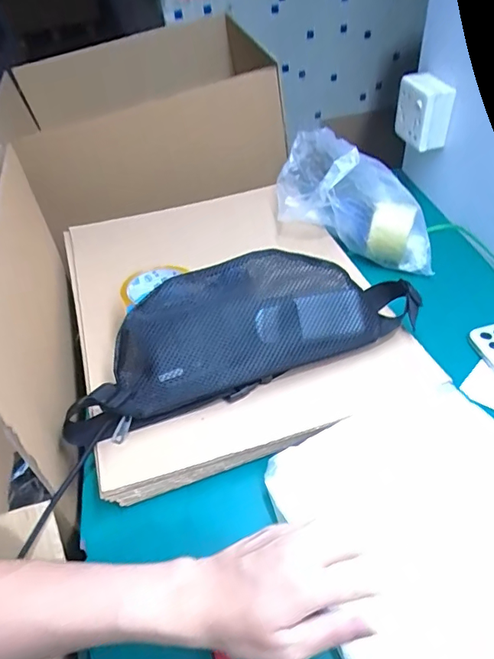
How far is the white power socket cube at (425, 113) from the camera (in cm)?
76.1
